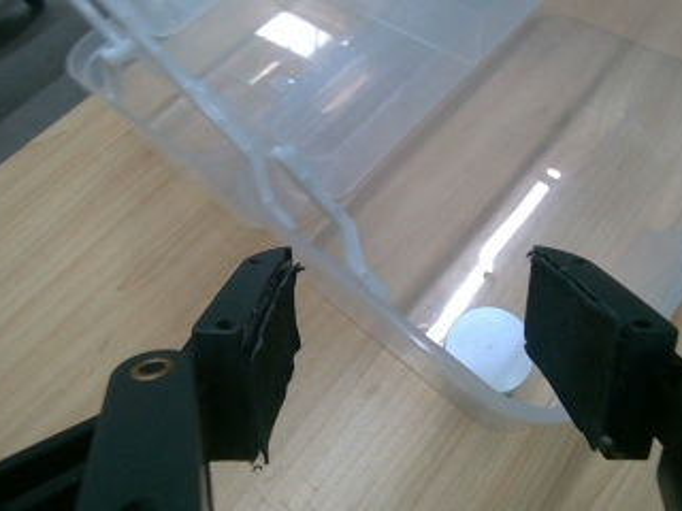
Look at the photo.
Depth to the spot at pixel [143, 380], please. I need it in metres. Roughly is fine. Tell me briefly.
The camera sees the spot at pixel [143, 380] at a depth of 0.07 m.
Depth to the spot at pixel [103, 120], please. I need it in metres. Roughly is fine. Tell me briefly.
The camera sees the spot at pixel [103, 120] at a depth of 0.41 m.
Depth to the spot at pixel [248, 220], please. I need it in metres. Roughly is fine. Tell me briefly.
The camera sees the spot at pixel [248, 220] at a depth of 0.33 m.
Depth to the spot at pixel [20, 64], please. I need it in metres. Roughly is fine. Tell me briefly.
The camera sees the spot at pixel [20, 64] at a depth of 1.45 m.
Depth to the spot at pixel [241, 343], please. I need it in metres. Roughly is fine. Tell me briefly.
The camera sees the spot at pixel [241, 343] at a depth of 0.07 m.
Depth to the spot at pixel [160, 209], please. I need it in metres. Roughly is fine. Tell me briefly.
The camera sees the spot at pixel [160, 209] at a depth of 0.35 m.
